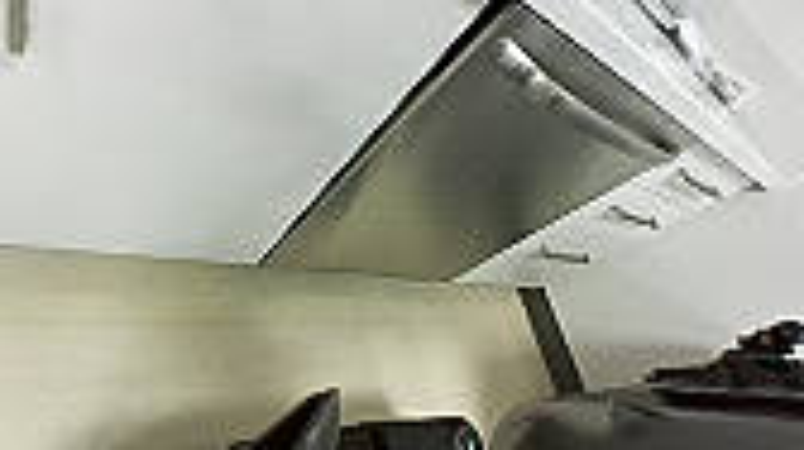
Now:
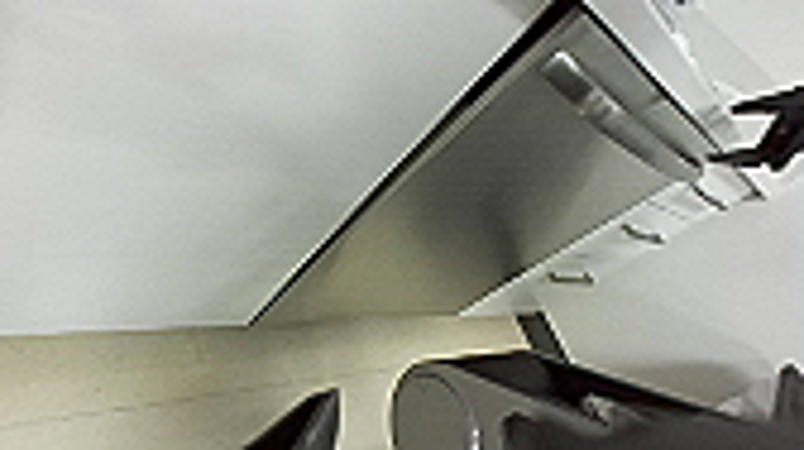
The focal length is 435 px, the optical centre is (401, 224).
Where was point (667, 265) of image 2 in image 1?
[664, 251]
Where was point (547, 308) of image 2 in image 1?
[548, 284]
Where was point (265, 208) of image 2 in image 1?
[264, 159]
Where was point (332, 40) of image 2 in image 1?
[306, 21]
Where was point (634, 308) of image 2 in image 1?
[628, 290]
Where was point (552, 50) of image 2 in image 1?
[495, 35]
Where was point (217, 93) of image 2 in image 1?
[218, 60]
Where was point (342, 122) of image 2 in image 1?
[321, 88]
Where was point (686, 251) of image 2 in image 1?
[684, 238]
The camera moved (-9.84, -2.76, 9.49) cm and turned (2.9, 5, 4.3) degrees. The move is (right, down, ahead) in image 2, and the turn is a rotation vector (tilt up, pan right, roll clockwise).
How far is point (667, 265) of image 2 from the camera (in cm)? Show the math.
Match in image 1: (664, 251)
Lens distortion: small
Without the rotation = (664, 251) rotated by (-2.9, -5, -4.3) degrees = (617, 254)
Shift in x = 617 - 667 = -50 px
Pixels from centre = 617 - 401 = 216 px
Depth = (focal length * move right - pixels from centre * move ahead) / shift = (435 * (-9.84) - 216 * 9.49) / (-50) = (-4280.4 - 2049.84) / (-50) = -6330.24 / (-50) = 126.6 cm
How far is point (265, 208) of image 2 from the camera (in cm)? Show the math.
Match in image 1: (264, 159)
Lens distortion: small
Without the rotation = (264, 159) rotated by (-2.9, -5, -4.3) degrees = (218, 192)
Shift in x = 218 - 265 = -47 px
Pixels from centre = 218 - 401 = -183 px
Depth = (focal length * move right - pixels from centre * move ahead) / shift = (435 * (-9.84) - (-183) * 9.49) / (-47) = (-4280.4 - (-1736.67)) / (-47) = -2543.73 / (-47) = 54.1 cm
